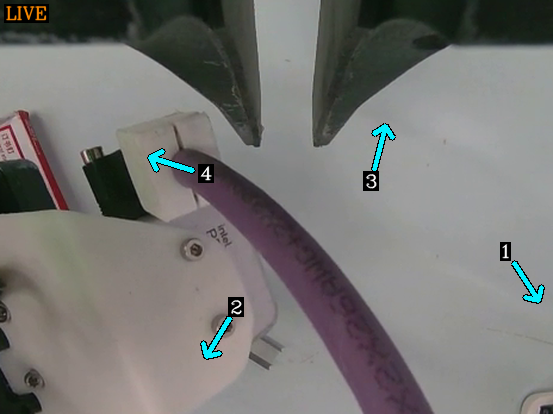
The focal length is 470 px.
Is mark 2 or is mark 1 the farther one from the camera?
mark 1
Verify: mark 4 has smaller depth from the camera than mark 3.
Yes.
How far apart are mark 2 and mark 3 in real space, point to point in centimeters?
19.2
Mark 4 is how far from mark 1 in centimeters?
25.9
